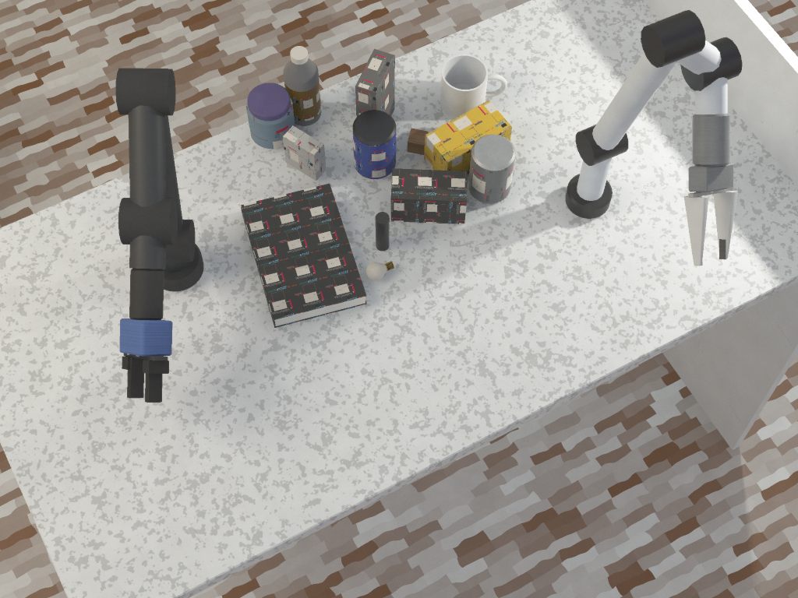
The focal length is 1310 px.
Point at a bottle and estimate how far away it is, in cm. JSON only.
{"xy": [303, 86], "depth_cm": 224.3}
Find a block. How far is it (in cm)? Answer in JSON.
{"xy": [416, 141], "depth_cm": 229.1}
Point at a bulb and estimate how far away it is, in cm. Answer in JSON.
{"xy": [378, 269], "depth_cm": 216.8}
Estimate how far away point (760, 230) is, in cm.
224.4
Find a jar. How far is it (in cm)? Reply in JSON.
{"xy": [270, 114], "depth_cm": 223.4}
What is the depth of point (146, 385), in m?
1.90
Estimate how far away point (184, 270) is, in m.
2.16
